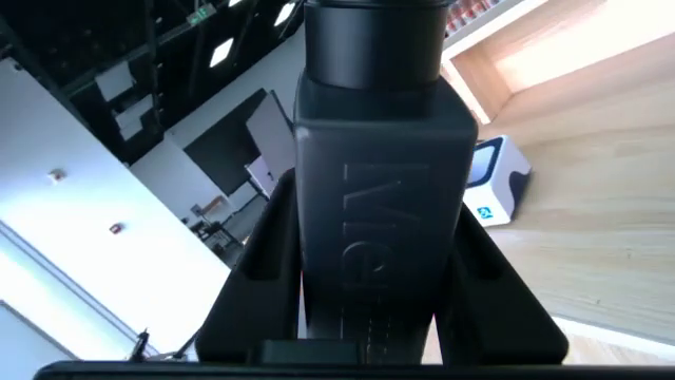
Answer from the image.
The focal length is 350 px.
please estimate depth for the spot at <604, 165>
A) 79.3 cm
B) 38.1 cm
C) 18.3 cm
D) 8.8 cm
B)

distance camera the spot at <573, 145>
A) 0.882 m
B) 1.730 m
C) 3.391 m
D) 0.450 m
D)

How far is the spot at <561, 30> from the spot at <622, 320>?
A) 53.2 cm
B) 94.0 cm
A)

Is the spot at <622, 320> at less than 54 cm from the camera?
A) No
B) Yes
B)

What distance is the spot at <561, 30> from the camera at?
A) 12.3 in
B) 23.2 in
B)

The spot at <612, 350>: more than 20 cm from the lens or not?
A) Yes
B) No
A)

